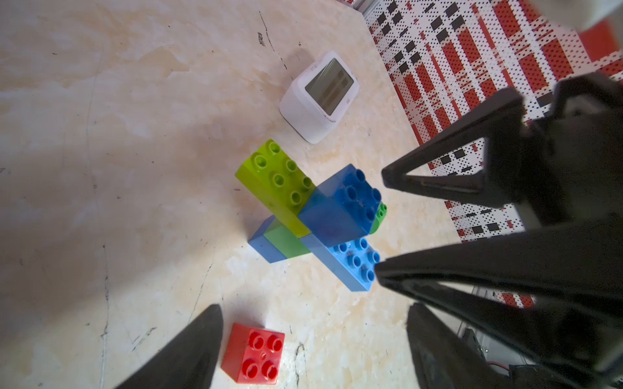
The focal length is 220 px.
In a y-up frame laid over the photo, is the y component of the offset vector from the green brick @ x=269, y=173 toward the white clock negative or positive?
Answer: positive
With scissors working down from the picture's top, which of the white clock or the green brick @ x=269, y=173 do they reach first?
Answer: the white clock
